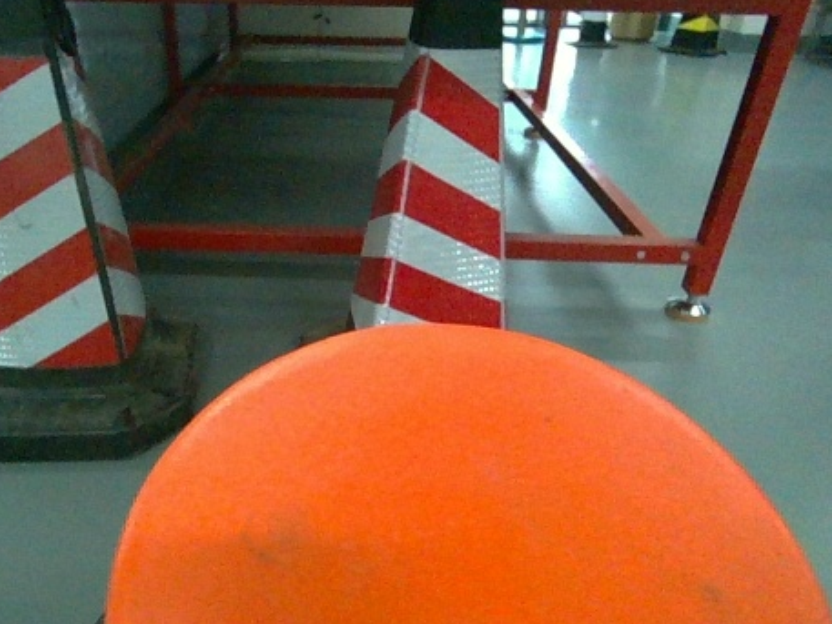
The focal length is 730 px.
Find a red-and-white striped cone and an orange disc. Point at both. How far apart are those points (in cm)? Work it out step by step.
Red-and-white striped cone: pixel (77, 375), depth ≈ 101.7 cm
Orange disc: pixel (437, 552), depth ≈ 8.1 cm
Difference in the image plane ≈ 35.3 cm
Depth difference = 101.7 − 8.1 = 93.6 cm
Straight-line distance = √(difference in the image plane² + depth difference²) = √(35.3² + 93.6²) = 100.0 cm
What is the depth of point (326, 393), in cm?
9.7
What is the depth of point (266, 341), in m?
1.301
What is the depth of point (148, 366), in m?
1.088
